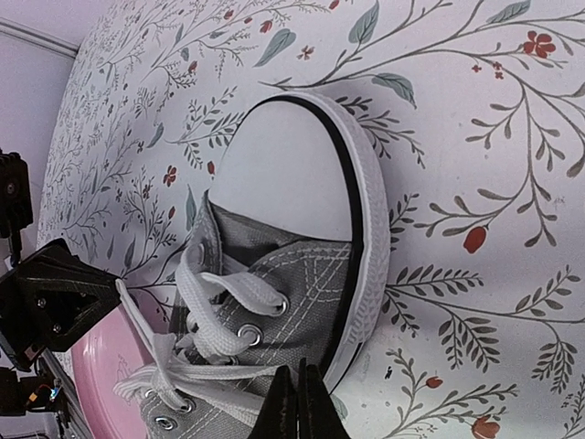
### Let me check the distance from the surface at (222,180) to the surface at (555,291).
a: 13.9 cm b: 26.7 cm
a

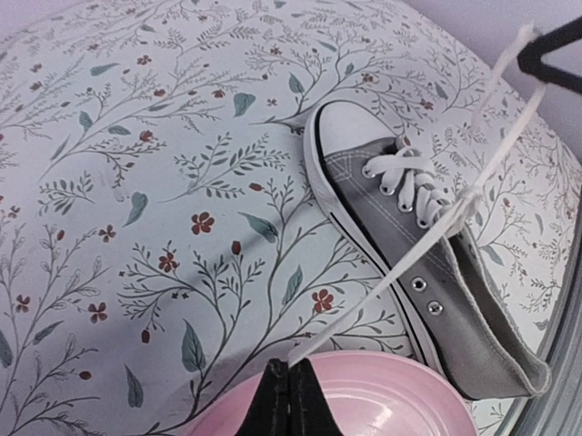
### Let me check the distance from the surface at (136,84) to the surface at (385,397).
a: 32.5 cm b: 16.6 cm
a

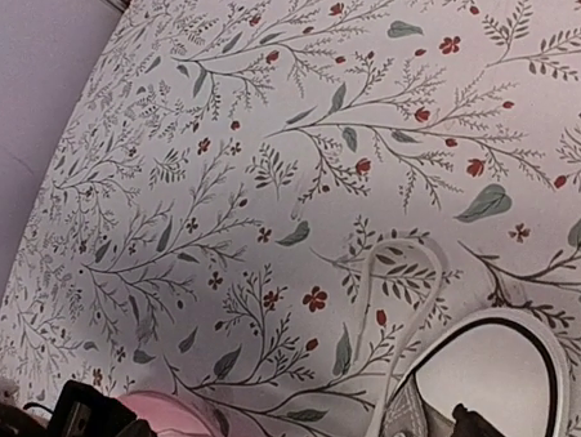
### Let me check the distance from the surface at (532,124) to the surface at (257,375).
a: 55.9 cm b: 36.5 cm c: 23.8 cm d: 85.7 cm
c

